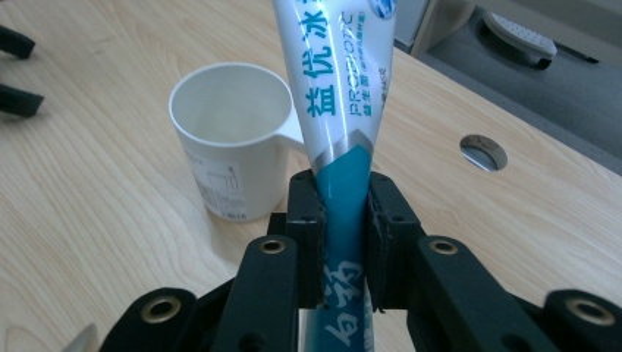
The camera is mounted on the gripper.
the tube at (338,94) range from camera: 0.09 m.
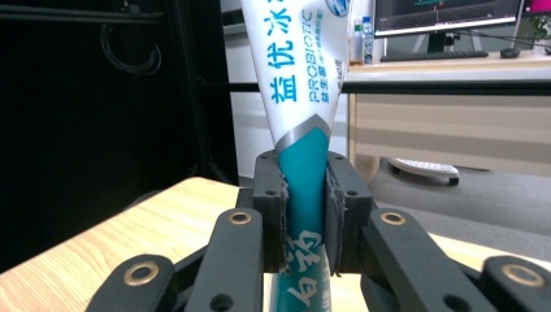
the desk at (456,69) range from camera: 1.00 m.
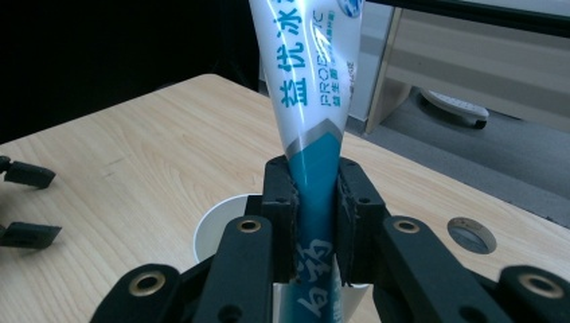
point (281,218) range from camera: 0.08 m.
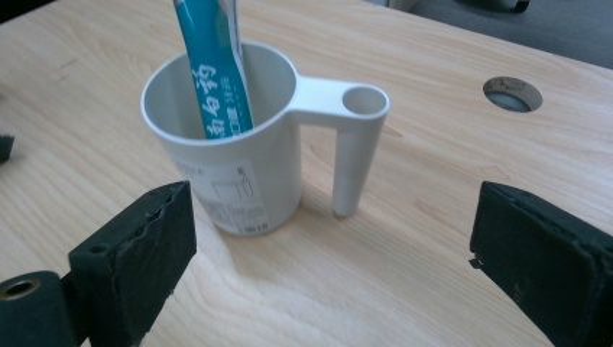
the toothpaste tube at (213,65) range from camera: 0.14 m.
